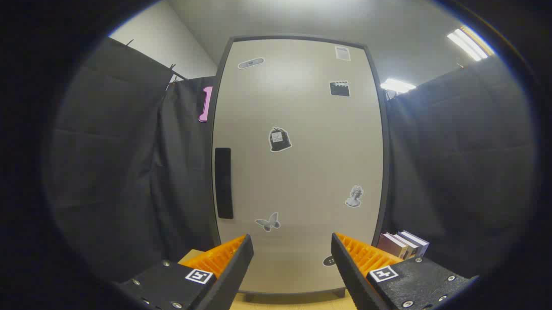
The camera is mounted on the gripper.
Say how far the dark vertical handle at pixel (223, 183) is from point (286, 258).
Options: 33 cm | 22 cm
22 cm
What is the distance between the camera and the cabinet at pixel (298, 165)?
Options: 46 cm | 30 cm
30 cm
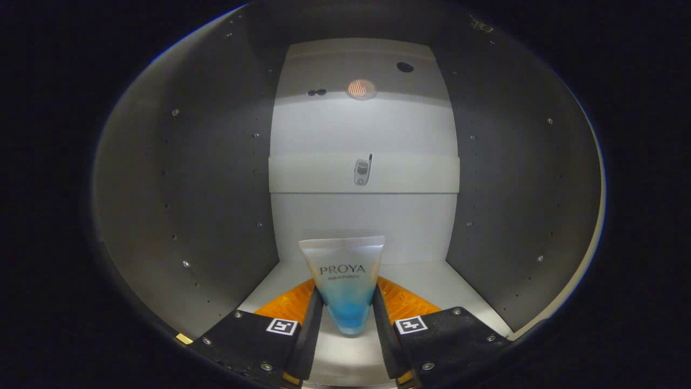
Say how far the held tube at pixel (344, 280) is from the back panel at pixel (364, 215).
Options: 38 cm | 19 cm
19 cm
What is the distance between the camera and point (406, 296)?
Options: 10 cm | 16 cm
10 cm
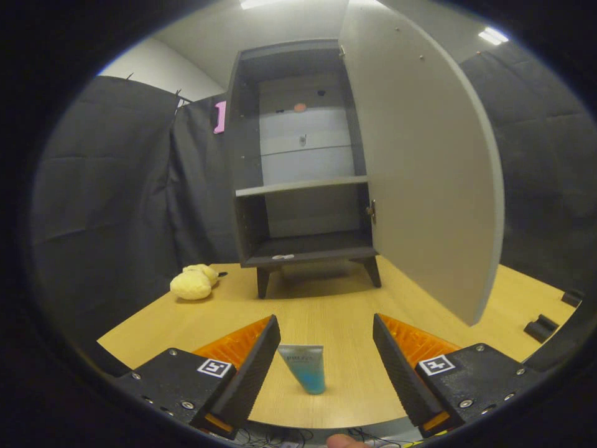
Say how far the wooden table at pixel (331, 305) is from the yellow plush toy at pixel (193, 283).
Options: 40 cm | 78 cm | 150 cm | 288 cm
40 cm
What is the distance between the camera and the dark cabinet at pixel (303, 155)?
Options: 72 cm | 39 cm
72 cm
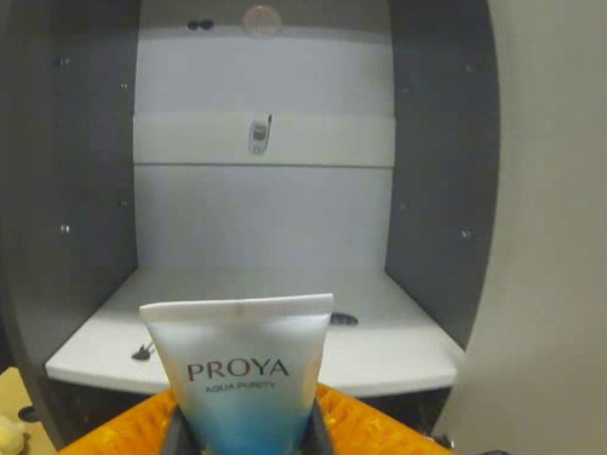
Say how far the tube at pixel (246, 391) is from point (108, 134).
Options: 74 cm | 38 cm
38 cm
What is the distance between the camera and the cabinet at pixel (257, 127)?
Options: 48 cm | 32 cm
48 cm
